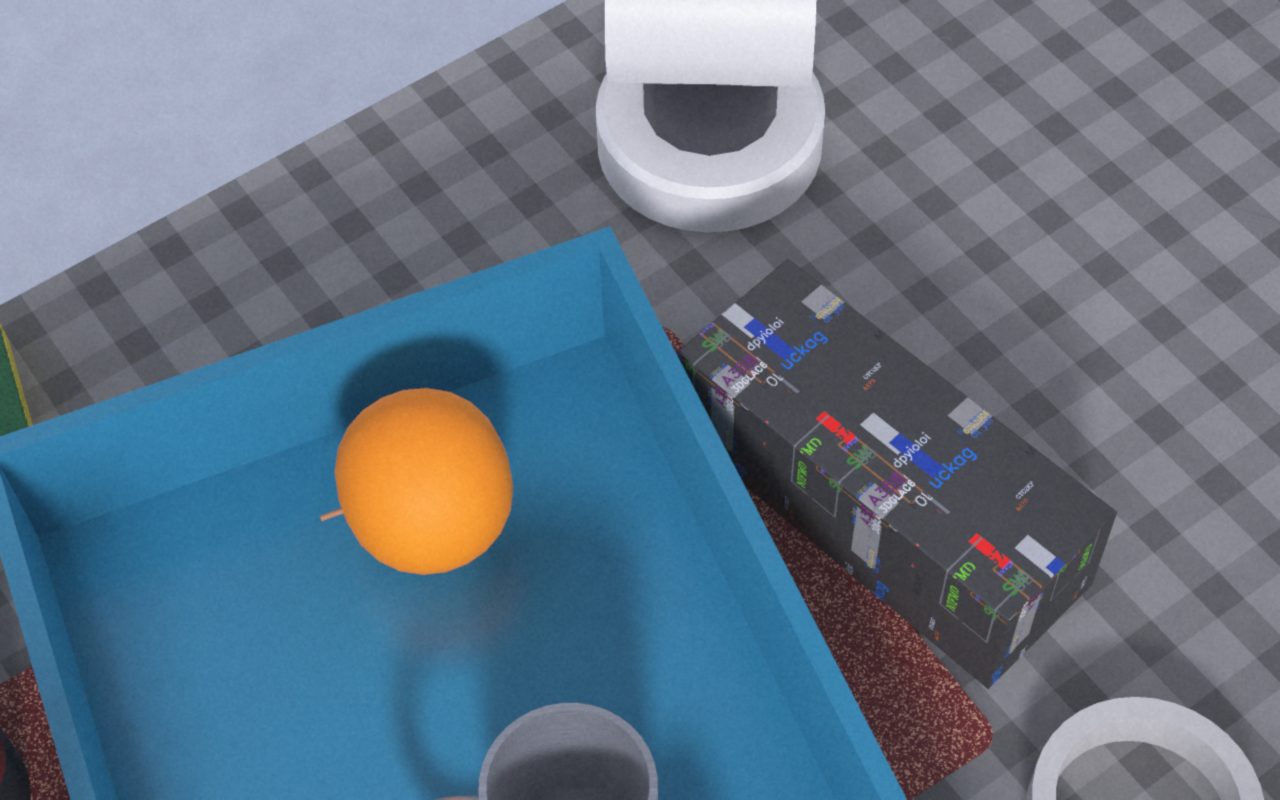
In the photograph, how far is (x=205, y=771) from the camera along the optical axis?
906 mm

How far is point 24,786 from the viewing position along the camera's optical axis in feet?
2.932

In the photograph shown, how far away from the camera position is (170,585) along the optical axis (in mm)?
954

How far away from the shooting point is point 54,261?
1.861m

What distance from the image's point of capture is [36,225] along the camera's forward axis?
74.12 inches

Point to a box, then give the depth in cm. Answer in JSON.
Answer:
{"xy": [896, 472], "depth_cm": 90.2}

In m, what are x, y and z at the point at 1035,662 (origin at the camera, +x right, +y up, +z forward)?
(0.175, -0.116, 0.929)

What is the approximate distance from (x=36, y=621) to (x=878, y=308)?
0.424m

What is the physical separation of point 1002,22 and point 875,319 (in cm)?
20.9

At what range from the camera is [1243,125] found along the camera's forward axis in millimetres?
1091

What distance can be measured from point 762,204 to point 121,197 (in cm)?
100.7

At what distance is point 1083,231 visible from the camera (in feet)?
3.464

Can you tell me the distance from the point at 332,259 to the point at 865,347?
285mm

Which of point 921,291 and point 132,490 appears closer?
point 132,490

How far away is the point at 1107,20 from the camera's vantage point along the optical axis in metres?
1.132

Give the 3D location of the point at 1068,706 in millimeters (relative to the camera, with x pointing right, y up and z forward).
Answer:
(187, -134, 917)

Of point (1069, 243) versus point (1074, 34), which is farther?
point (1074, 34)

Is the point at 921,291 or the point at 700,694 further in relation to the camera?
the point at 921,291
